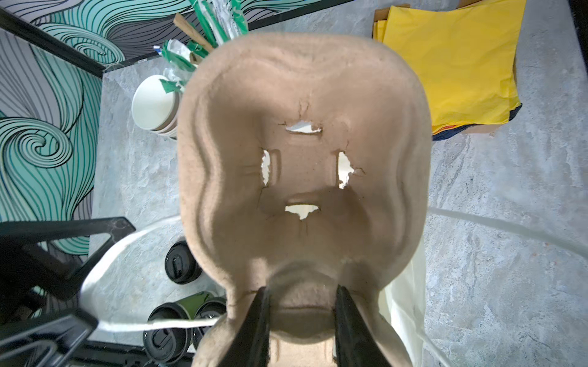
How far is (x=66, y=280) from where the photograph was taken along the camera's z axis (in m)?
0.151

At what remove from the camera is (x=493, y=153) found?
1.175ft

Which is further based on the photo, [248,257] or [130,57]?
[130,57]

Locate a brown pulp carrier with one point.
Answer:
(302, 152)

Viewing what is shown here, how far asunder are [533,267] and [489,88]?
0.902ft

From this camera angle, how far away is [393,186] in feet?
0.288

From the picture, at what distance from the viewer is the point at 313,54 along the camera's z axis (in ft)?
0.267

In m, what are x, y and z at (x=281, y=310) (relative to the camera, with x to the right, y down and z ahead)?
(-0.009, 0.051, 0.086)

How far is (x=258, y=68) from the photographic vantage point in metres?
0.084

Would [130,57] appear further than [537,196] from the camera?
Yes

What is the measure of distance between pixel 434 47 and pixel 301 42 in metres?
0.402

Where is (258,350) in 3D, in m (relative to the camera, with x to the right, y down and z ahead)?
(-0.013, 0.047, 0.061)

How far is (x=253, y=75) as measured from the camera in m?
0.086

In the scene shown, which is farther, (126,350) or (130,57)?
(130,57)

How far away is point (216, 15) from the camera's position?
0.286 metres

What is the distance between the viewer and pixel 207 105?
0.083 m

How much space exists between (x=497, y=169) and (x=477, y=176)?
3.2cm

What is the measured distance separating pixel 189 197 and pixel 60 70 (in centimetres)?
86.0
